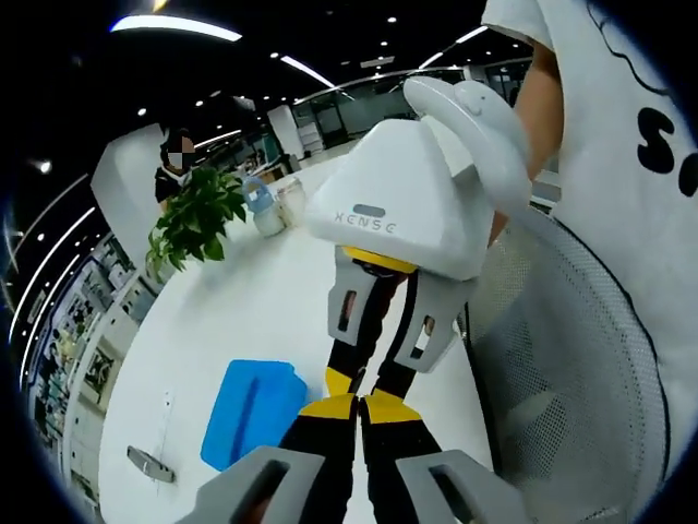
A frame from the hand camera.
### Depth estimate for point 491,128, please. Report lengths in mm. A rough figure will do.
Roughly 49 mm from the viewpoint.

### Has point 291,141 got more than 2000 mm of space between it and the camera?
Yes.

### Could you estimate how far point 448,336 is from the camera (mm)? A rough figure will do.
Maybe 120 mm.

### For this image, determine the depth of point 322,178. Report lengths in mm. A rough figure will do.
Estimated at 1052 mm.

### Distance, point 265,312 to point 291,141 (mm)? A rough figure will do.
Just about 6068 mm.

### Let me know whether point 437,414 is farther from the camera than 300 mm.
No.

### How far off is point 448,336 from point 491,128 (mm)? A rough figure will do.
Close to 105 mm.

